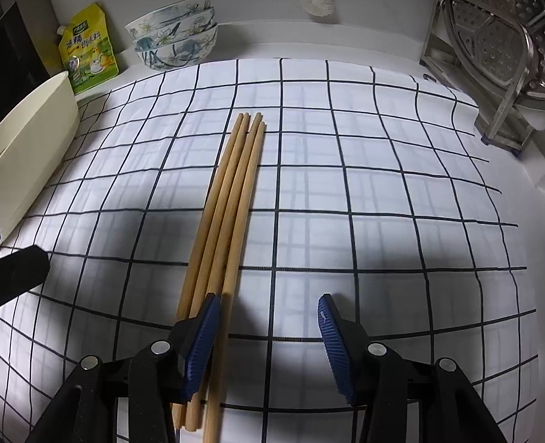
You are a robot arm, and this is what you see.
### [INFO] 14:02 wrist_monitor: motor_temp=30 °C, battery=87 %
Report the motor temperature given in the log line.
The motor temperature is 30 °C.

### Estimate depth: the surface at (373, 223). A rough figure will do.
~148 millimetres.

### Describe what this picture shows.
A gripper with blue-tipped fingers is over a white cloth with dark grid lines, where three thin wooden sticks lie side by side, with stacked bowls, a bright packet and a metal rack around the edges.

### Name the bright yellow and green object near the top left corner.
It is a small printed packet or pouch.

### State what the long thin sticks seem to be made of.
Wood, possibly bamboo.

